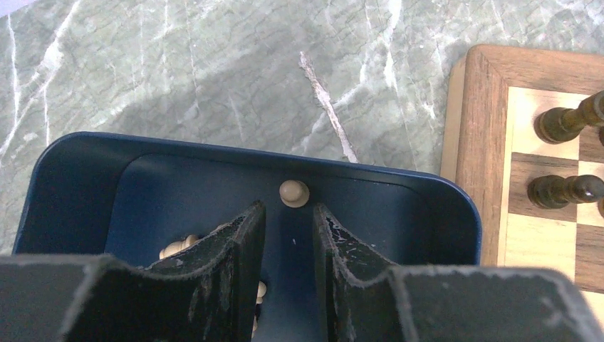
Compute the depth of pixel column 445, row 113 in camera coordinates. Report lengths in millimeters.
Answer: 177
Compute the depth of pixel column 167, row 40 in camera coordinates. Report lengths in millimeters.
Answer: 195
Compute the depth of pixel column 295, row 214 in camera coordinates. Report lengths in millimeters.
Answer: 173
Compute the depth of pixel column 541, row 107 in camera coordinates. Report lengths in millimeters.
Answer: 149
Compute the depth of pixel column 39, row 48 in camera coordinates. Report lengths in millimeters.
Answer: 201
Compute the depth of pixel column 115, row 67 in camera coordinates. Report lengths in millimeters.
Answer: 195
